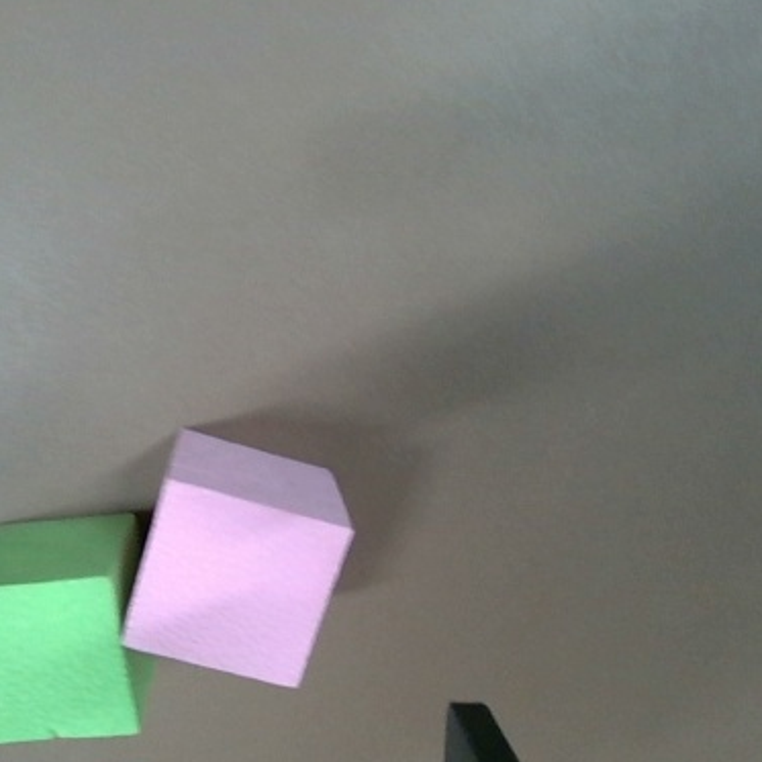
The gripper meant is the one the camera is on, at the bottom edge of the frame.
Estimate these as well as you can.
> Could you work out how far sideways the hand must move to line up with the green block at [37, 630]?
65 mm left
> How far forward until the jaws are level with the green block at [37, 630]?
~97 mm
